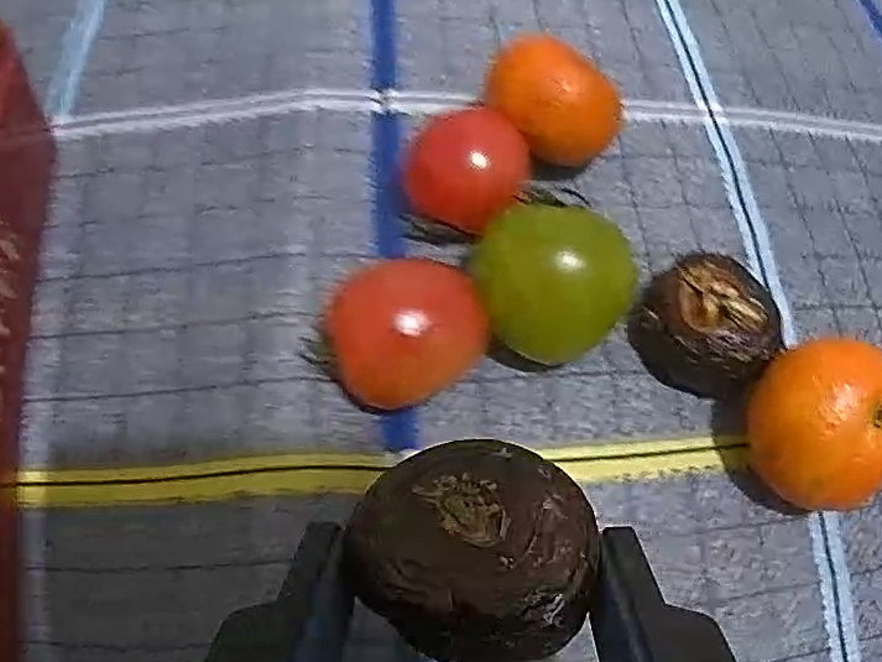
1. If the cracked brown fruit at pixel (713,324) were shoved to the left across the picture, would it head toward the edge or the middle?
The middle
2. A hand reaching in from which edge of the photo is more likely to knock the larger tangerine at pixel (826,423), left or right?
Right
3. Viewed from the camera, which direction does the green tomato at pixel (554,281) move if it trades places with the larger tangerine at pixel (826,423): left or right?
Right
4. Sweeping your gaze down the frame from its upper edge, which would you notice first, the dark brown wrinkled fruit at pixel (471,553) or the red tomato at pixel (406,331)?
The red tomato
